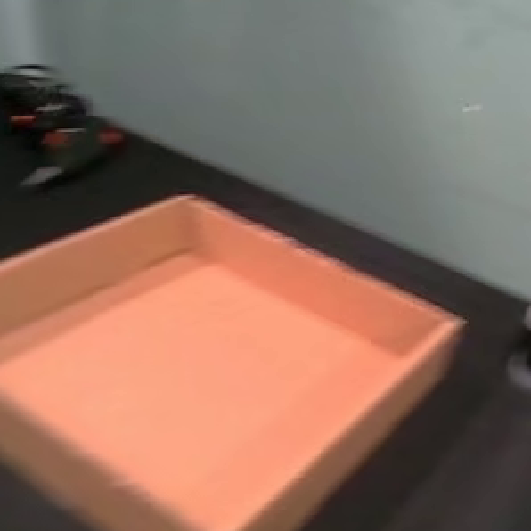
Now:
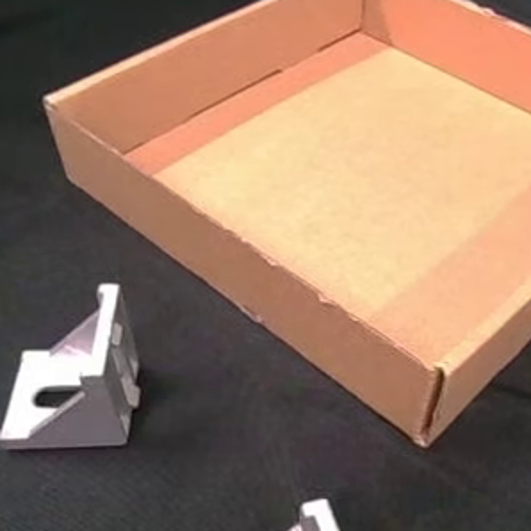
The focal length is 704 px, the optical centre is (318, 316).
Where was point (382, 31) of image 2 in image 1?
[203, 251]
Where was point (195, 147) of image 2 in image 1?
[25, 350]
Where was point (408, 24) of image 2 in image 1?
[223, 247]
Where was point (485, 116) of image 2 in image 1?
[285, 323]
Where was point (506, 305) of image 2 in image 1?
[279, 480]
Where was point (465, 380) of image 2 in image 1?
out of view
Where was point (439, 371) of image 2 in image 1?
out of view
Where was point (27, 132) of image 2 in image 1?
out of view
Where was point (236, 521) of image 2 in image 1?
out of view
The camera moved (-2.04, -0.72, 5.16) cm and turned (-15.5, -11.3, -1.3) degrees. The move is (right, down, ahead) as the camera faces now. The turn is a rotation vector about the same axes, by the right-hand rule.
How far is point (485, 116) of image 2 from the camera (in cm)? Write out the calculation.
Same point in image 1: (285, 323)
Lens distortion: small
Without the rotation = (285, 323) rotated by (15.5, 11.3, 1.3) degrees = (429, 128)
Shift in x = 429 - 485 = -56 px
Pixels from centre = 429 - 318 = 111 px
Depth = (focal length · move right - pixels from centre · move ahead) / shift = (704 · (-2.04) - 111 · 5.16) / (-56) = (-1436.16 - 572.76) / (-56) = -2008.92 / (-56) = 35.9 cm
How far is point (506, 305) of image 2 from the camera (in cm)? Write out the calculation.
Same point in image 1: (279, 480)
Lens distortion: small
Without the rotation = (279, 480) rotated by (15.5, 11.3, 1.3) degrees = (417, 287)
Shift in x = 417 - 506 = -89 px
Pixels from centre = 417 - 318 = 99 px
Depth = (focal length · move right - pixels from centre · move ahead) / shift = (704 · (-2.04) - 99 · 5.16) / (-89) = (-1436.16 - 510.84) / (-89) = -1947 / (-89) = 21.9 cm
